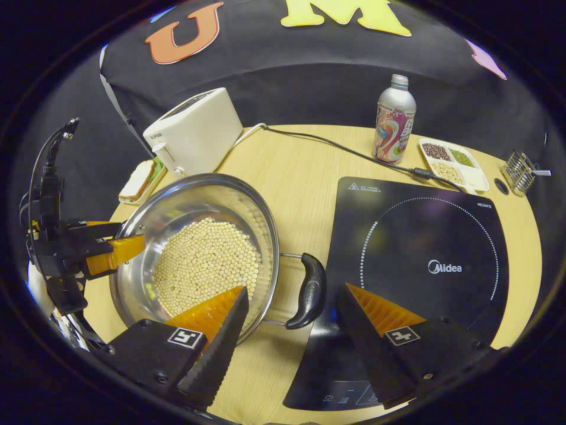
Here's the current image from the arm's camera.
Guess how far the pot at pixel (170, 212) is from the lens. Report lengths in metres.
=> 0.260 metres
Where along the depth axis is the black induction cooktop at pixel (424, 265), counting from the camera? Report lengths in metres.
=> 0.160 metres
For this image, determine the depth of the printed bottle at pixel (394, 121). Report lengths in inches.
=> 9.5 inches
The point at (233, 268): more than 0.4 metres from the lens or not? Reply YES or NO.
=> NO
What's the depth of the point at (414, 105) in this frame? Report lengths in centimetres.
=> 21.0 centimetres
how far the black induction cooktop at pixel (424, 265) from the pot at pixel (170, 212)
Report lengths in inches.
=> 13.9 inches
